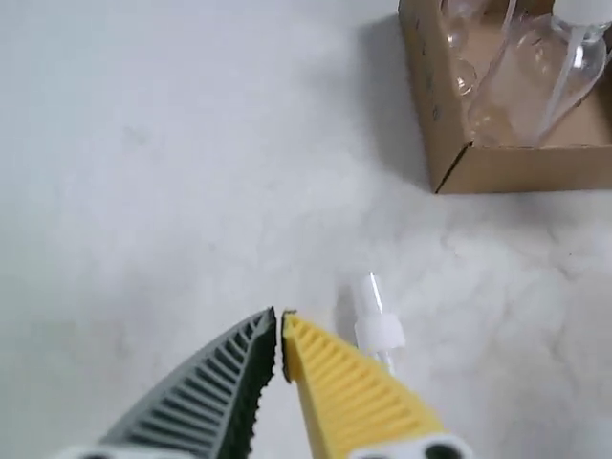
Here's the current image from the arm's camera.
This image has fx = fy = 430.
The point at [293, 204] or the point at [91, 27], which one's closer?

the point at [293, 204]

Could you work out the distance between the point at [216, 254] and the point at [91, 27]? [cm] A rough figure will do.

19 cm

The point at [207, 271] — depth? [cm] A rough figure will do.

23 cm

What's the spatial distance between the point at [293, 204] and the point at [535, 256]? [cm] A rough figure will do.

14 cm

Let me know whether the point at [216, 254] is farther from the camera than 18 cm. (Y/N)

Y

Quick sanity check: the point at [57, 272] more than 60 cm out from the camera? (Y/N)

N

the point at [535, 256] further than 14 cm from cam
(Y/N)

Y

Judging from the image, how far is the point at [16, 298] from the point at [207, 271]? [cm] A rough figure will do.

10 cm

